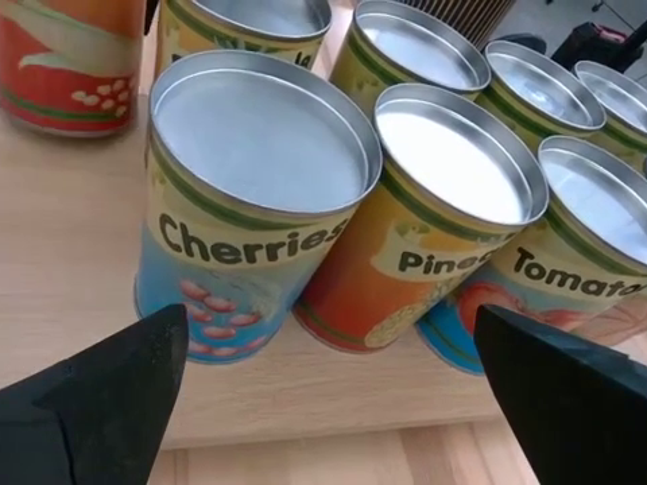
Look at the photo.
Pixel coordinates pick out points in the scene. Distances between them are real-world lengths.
Pixel (603, 84) and pixel (578, 209) sit about 15 centimetres from each other.
Pixel (534, 228) and pixel (411, 450) sit about 14 centimetres from each other.
Pixel (171, 100) and pixel (166, 225) sit about 3 centimetres from each other.
